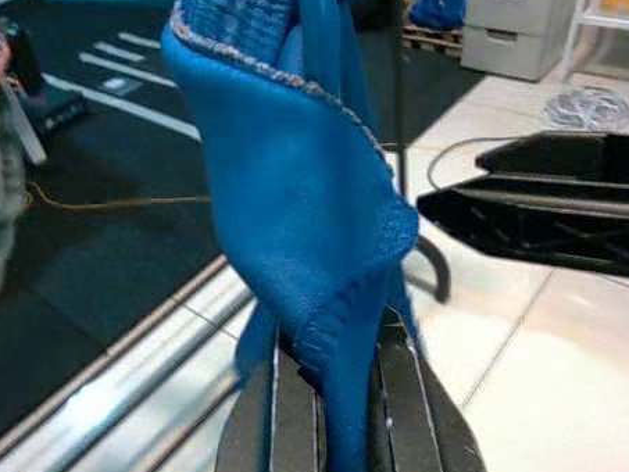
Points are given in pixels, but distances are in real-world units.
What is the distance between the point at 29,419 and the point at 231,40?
98.9cm

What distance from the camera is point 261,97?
0.274 feet

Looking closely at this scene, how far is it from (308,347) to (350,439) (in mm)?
13

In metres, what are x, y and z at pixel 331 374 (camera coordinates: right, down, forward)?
(0.002, 0.019, 0.075)

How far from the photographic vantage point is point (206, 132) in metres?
0.090

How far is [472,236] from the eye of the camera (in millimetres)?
194

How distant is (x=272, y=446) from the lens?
0.222 ft

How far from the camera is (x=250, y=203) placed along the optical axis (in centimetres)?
8.6

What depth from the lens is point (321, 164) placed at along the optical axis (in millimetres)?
82

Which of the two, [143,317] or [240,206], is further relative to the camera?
[143,317]

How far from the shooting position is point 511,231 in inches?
7.29

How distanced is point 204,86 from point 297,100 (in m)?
0.016

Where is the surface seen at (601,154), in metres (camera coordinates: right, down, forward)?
(0.107, -0.030, 0.215)

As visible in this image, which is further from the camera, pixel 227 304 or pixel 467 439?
pixel 227 304

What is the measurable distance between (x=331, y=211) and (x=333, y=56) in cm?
2.5

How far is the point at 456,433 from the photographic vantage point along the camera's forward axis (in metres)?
0.071

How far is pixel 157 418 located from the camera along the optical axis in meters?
0.928

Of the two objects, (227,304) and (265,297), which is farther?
(227,304)

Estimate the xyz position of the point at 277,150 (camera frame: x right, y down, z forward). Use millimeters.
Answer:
(-6, -13, 84)

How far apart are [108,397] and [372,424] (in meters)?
0.973

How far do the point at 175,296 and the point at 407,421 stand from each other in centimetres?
107.0
